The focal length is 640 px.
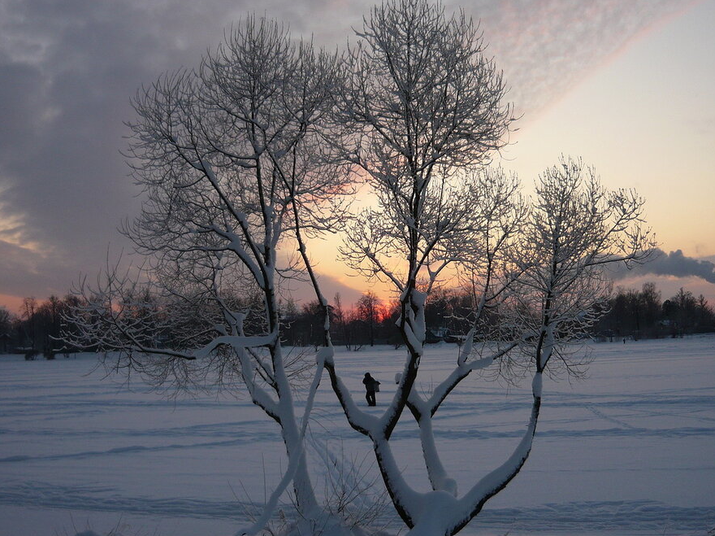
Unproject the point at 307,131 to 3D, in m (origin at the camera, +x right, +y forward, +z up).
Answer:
(-0.79, 10.01, 2.15)

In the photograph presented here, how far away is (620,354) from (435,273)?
187 feet

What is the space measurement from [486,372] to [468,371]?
103 ft

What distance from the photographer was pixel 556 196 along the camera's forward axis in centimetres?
1071

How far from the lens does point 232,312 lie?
10.5 metres

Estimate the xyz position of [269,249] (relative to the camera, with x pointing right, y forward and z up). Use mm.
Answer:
(-1359, 9833, 291)

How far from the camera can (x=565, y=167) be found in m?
10.9

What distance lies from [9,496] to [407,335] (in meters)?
10.3

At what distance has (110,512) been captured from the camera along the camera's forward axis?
12.6 metres

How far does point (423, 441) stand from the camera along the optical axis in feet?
32.3

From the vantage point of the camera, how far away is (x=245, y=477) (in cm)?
1516

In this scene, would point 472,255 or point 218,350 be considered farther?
point 218,350

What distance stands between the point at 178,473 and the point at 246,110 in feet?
33.0

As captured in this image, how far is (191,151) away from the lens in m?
9.54

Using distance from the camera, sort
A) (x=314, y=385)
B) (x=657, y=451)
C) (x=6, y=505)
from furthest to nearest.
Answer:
(x=657, y=451) > (x=6, y=505) > (x=314, y=385)

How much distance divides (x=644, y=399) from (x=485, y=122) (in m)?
20.4

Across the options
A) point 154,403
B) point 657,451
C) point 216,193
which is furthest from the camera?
point 154,403

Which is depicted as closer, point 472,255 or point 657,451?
point 472,255

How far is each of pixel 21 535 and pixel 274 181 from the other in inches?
296

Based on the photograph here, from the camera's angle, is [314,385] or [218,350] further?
[218,350]

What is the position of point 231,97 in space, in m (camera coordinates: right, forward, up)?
(-1.86, 9.36, 2.51)

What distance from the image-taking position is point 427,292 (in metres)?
9.67

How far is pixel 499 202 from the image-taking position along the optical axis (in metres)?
9.81
